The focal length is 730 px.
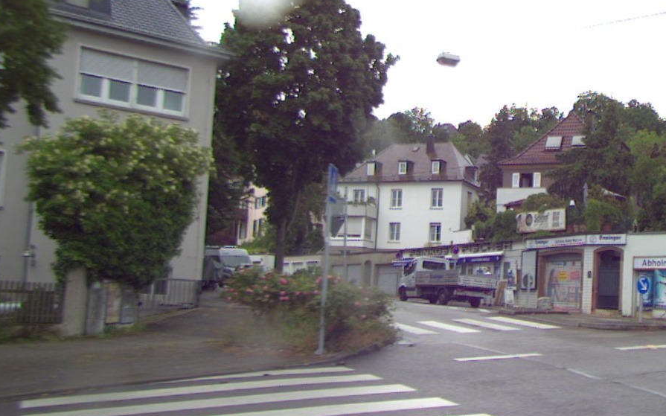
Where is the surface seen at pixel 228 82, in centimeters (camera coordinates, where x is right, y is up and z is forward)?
(-414, 499, 3216)

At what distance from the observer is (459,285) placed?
32707 mm

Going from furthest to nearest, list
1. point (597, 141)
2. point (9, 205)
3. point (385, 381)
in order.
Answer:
1. point (597, 141)
2. point (9, 205)
3. point (385, 381)

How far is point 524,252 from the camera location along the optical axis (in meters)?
34.8

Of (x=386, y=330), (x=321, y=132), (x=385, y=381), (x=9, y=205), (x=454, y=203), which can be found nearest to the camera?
(x=385, y=381)

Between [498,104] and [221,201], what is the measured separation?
95.9 feet

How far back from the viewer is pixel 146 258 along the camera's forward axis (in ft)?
59.4

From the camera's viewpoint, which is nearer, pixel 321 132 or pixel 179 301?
pixel 179 301

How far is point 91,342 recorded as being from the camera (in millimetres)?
15042

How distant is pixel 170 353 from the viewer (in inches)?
489

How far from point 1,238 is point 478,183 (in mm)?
43407

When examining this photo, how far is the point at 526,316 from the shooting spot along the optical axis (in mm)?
18089

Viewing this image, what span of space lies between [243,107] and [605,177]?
18920mm

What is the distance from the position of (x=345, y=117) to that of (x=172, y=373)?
20684 millimetres

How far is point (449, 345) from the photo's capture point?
1237 cm

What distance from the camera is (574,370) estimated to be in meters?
9.20

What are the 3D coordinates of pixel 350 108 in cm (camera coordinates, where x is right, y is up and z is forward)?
(77, 376, 2949)

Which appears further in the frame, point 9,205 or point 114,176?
point 9,205

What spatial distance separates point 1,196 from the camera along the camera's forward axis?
22.7 meters

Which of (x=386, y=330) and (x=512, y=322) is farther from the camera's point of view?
(x=512, y=322)

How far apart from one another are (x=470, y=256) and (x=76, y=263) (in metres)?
25.8

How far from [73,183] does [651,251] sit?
2170 cm

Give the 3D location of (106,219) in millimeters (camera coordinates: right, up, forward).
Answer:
(-4739, -280, 16986)
